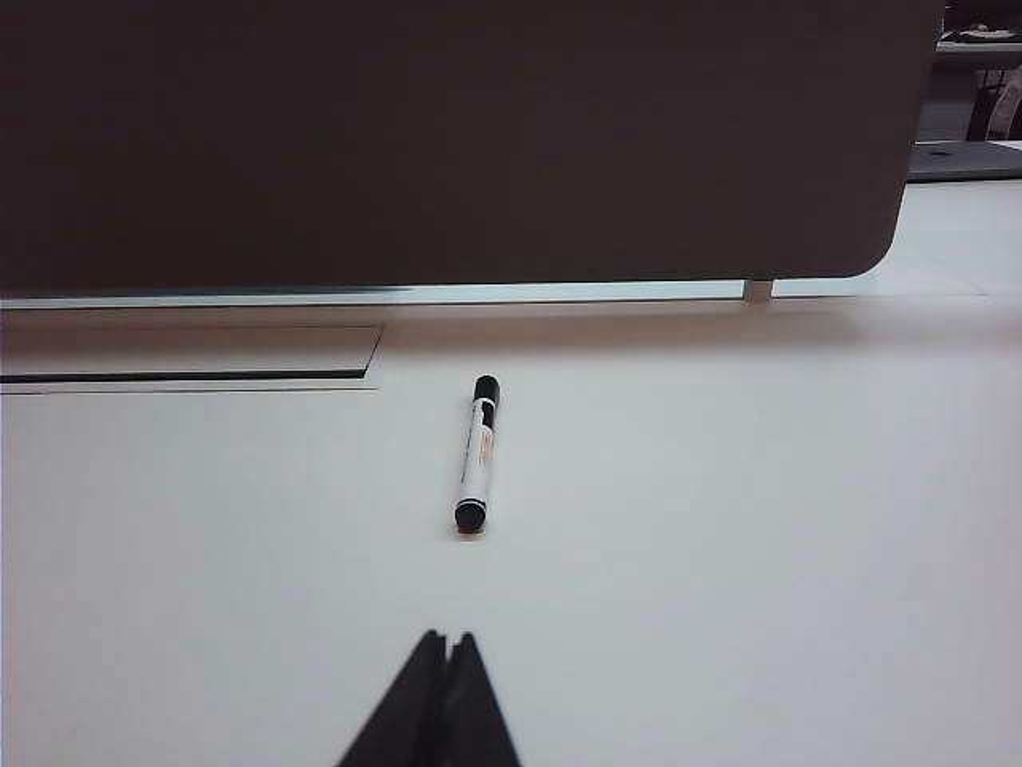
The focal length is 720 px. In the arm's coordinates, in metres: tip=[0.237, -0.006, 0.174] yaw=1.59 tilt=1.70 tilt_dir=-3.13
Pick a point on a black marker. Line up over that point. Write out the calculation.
Black marker: at (476, 453)
Going straight down, the gripper lands: below the picture
Error right in the picture ~ -0.021 m
Error up in the picture ~ 0.282 m
Picture right, in the arm's axes = (cos(yaw), sin(yaw)) = (cos(1.59), sin(1.59)) = (-0.019, 1.000)
Picture up, in the arm's axes = (-sin(yaw), cos(yaw)) = (-1.000, -0.019)
Move = error right * picture right + error up * picture up = -0.021 * (-0.019, 1.000) + 0.282 * (-1.000, -0.019) = (-0.282, -0.026) m
New position = tip + move = (0.237, -0.006) + (-0.282, -0.026) = (-0.045, -0.032) m
Length of the move = sqrt((-0.282)**2 + (-0.026)**2) = 0.283 m
Lined up already (within 0.02 m)? 0.283 >= 0.02, so no
